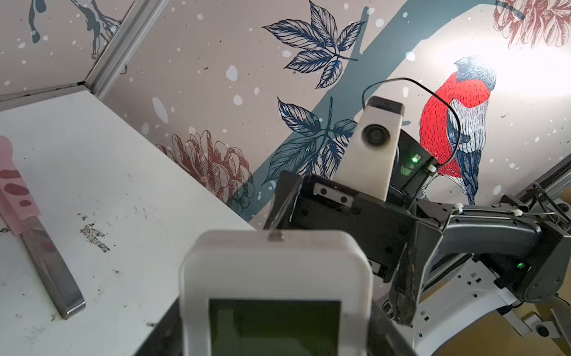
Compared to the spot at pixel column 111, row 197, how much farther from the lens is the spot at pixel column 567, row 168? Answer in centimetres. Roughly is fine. 29
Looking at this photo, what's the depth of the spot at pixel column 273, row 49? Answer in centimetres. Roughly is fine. 61
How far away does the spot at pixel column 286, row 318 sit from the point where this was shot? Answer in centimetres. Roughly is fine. 8
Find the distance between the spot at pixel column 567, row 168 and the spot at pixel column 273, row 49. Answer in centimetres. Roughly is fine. 80
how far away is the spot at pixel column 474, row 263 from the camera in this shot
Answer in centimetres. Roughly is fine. 45
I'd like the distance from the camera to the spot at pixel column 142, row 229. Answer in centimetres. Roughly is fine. 45
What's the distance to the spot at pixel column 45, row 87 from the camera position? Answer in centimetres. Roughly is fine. 50
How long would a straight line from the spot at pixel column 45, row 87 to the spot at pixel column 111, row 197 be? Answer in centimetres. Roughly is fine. 27
